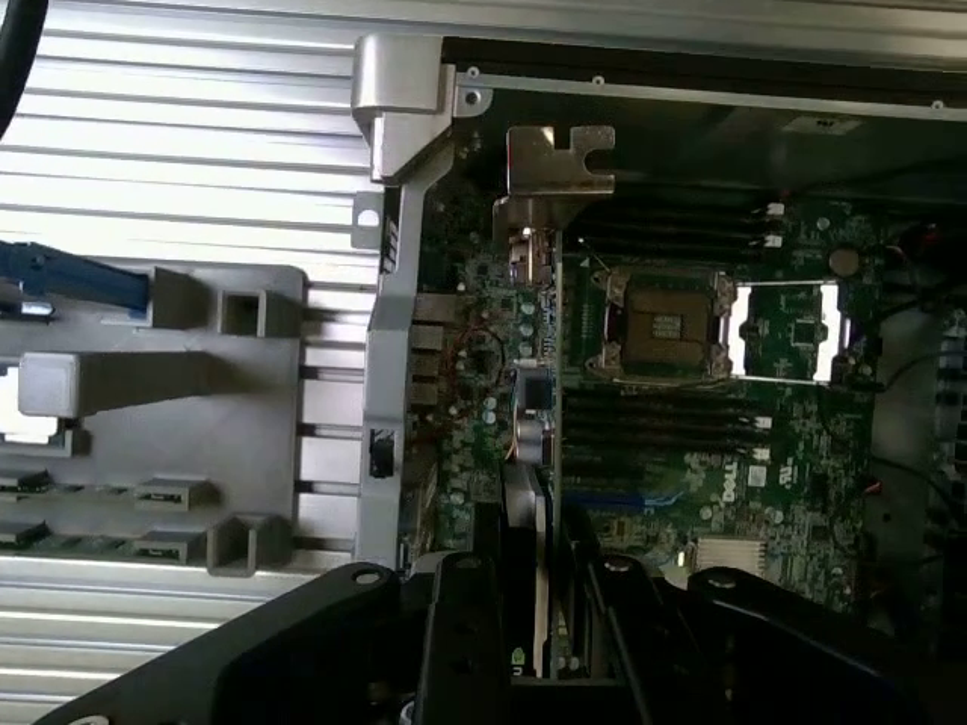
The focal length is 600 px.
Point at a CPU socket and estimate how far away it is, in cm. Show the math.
Position in the image: (662, 328)
Endpoints: (604, 323), (726, 330)
Size in pixels = √((726 − 604)² + (330 − 323)²) = 122 px
Real size ≈ 7.8 cm
Depth = focal length × real size ÷ size in pixels = 600 × 7.8 ÷ 122 = 38.4 cm
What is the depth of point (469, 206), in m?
0.385
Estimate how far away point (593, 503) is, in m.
0.387
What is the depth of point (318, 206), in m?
0.408
